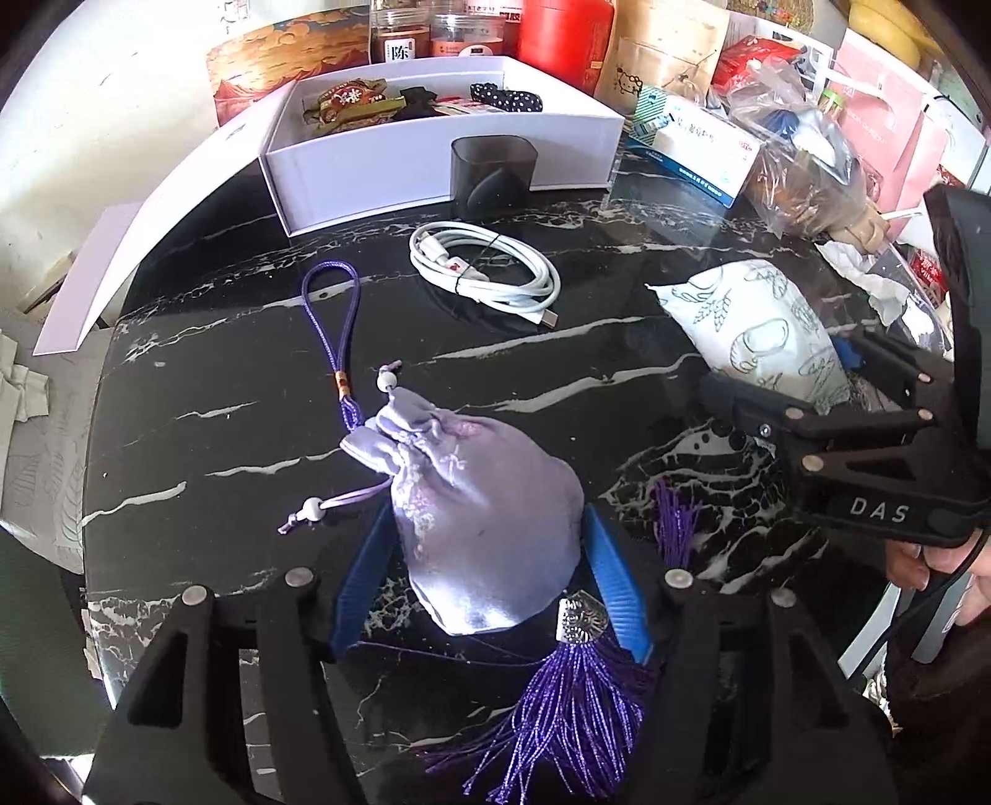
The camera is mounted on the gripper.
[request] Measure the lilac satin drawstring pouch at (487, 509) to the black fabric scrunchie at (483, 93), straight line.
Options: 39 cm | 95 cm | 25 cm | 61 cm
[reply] 39 cm
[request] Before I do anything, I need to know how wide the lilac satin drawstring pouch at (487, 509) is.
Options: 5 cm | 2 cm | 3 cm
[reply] 5 cm
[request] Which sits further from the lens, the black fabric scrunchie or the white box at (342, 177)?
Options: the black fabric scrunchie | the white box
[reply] the black fabric scrunchie
